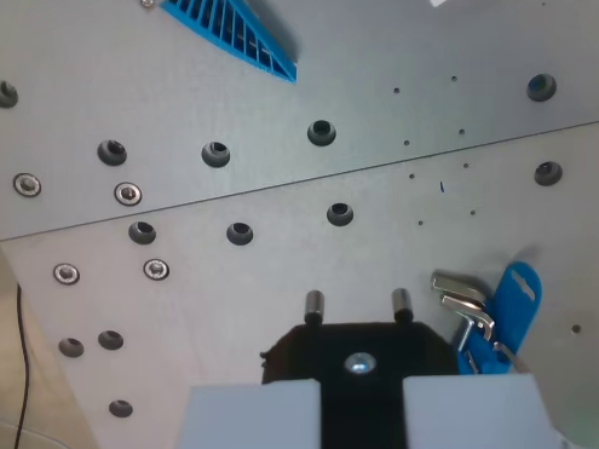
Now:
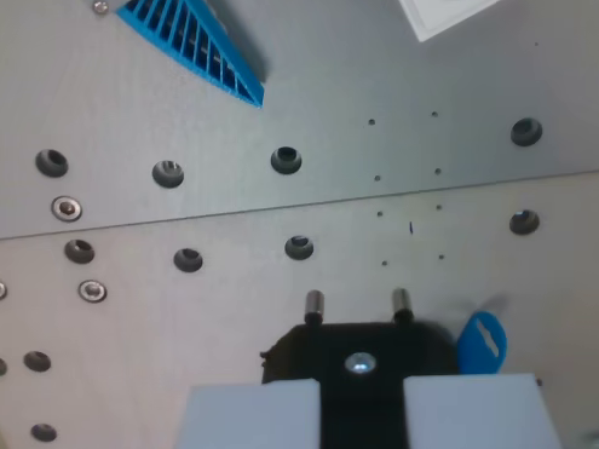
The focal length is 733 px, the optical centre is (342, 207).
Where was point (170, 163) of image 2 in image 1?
[216, 145]
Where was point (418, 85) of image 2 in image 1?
[436, 51]
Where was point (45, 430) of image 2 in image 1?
[121, 406]
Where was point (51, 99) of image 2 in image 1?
[108, 94]
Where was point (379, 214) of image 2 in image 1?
[411, 177]
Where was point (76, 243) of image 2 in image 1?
[139, 226]
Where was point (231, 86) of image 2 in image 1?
[267, 64]
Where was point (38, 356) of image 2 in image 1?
[110, 335]
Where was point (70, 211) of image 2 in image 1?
[131, 196]
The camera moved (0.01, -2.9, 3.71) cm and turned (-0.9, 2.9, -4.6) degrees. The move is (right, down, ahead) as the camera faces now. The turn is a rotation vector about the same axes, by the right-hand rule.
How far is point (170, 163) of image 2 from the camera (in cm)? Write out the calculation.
Match in image 1: (216, 145)
Lens distortion: small
Without the rotation = (216, 145) rotated by (0.9, -2.9, 4.6) degrees = (183, 121)
Shift in y = 121 - 163 = -42 px
Pixels from centre = 121 - 207 = -86 px
Depth = (focal length * move down - pixels from centre * move ahead) / shift = (733 * (-2.9) - (-86) * 3.71) / (-42) = (-2125.7 - (-319.06)) / (-42) = -1806.64 / (-42) = 43.0 cm
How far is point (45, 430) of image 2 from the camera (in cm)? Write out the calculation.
Match in image 1: (121, 406)
Lens distortion: small
Without the rotation = (121, 406) rotated by (0.9, -2.9, 4.6) degrees = (66, 377)
Shift in y = 377 - 430 = -53 px
Pixels from centre = 377 - 207 = 170 px
Depth = (focal length * move down - pixels from centre * move ahead) / shift = (733 * (-2.9) - 170 * 3.71) / (-53) = (-2125.7 - 630.7) / (-53) = -2756.4 / (-53) = 52.0 cm
